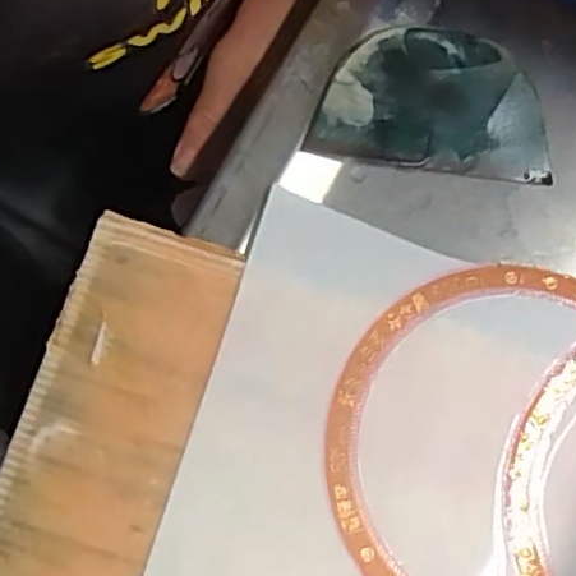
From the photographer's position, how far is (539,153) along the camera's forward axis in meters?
0.31

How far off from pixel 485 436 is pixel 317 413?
0.205 feet

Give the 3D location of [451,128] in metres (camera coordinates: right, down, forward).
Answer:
(0.066, -0.064, 0.311)

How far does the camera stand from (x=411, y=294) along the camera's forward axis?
11.71 inches

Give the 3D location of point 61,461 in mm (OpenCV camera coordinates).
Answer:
(-82, 63, 293)

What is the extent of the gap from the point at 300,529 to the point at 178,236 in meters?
0.12

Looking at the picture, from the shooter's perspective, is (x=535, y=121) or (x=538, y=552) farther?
(x=535, y=121)

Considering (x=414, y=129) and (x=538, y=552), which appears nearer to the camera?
(x=538, y=552)

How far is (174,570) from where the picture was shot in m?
0.28

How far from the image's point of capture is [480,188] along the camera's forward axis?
1.018ft

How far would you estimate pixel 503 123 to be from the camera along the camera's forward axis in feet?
1.03

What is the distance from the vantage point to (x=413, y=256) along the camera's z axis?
301 millimetres

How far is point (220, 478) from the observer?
0.949 ft

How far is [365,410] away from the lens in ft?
0.95

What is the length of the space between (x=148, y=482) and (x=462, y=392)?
0.12 m

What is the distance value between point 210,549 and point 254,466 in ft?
0.11

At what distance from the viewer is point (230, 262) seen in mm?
302

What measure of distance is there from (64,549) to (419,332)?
0.489ft

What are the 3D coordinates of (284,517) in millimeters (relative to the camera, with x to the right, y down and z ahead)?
(-1, 83, 285)

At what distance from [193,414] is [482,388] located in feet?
0.35
